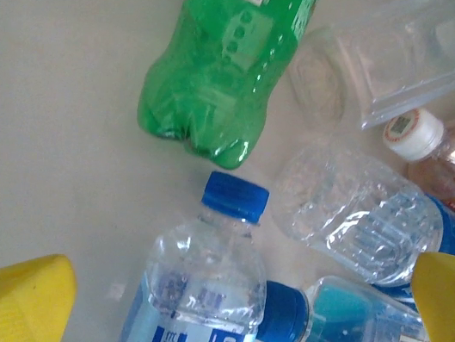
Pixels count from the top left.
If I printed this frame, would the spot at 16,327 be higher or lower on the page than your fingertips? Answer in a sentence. The spot at 16,327 is lower in the frame.
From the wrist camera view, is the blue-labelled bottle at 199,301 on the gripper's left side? Yes
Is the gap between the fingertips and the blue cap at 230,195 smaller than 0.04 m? No
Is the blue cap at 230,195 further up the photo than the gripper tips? Yes.
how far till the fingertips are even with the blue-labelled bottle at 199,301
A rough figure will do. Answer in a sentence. That'd be 0.04 m.
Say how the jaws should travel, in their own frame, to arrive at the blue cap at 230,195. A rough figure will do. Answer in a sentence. Using the gripper's own axes, the move from the fingertips to the blue cap at 230,195 is 0.01 m to the left, 0.02 m down and 0.07 m forward.
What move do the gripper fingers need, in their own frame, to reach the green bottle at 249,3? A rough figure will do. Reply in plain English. 0.00 m to the right, 0.06 m up and 0.08 m forward, gripper frame.
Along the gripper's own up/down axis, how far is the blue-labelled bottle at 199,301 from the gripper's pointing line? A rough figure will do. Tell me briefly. Estimate: 0.06 m down.
